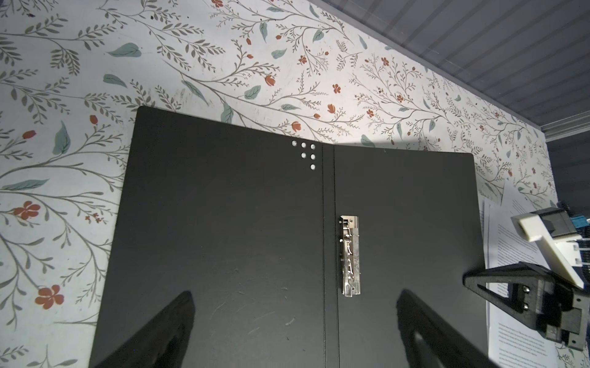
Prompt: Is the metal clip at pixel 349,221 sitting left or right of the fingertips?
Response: Relative to my fingers, the metal clip at pixel 349,221 is on my right.

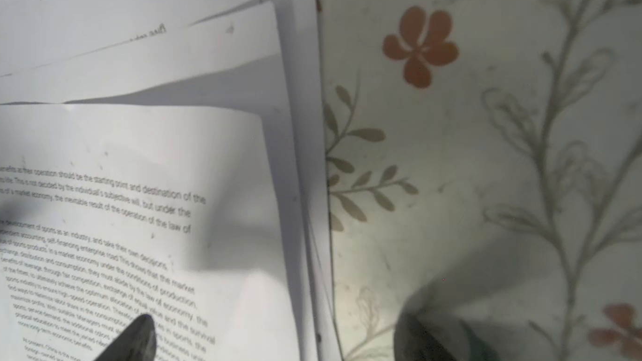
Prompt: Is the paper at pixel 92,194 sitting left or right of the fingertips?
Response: Relative to my fingers, the paper at pixel 92,194 is on my left.

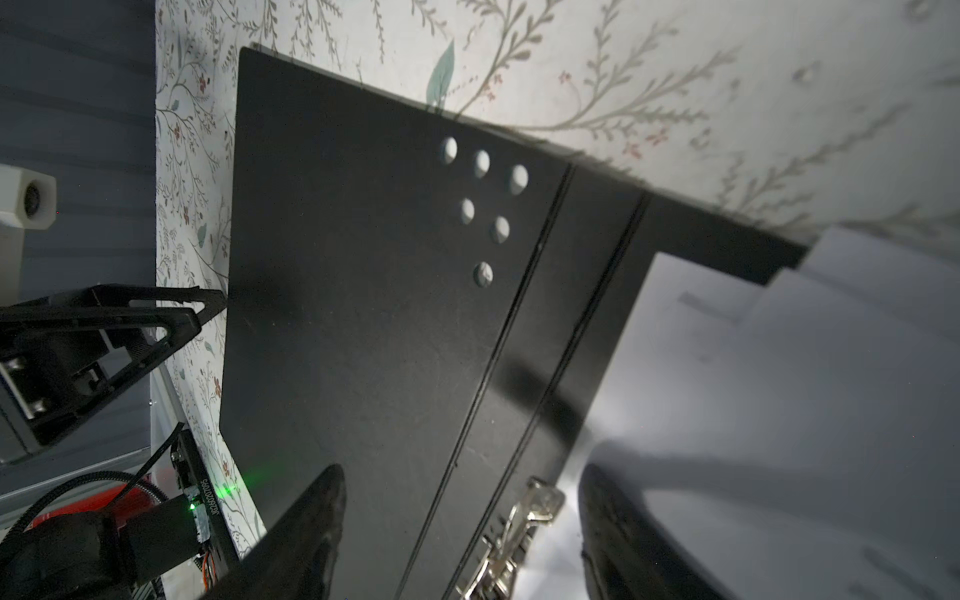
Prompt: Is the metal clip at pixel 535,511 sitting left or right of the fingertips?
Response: Relative to my fingers, the metal clip at pixel 535,511 is on my right.

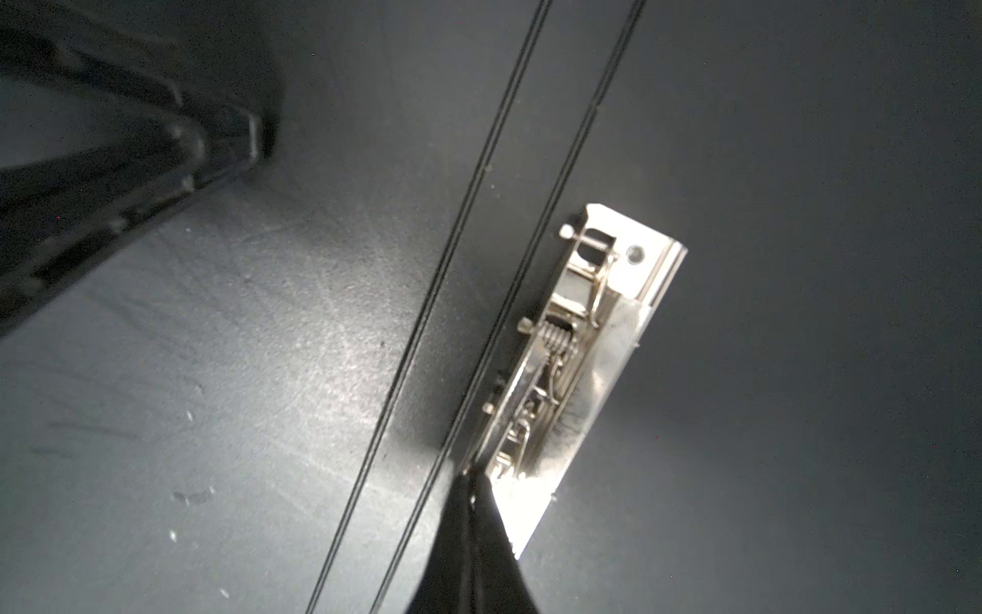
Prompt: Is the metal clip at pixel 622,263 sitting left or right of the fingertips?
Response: Relative to my fingers, the metal clip at pixel 622,263 is on my right.

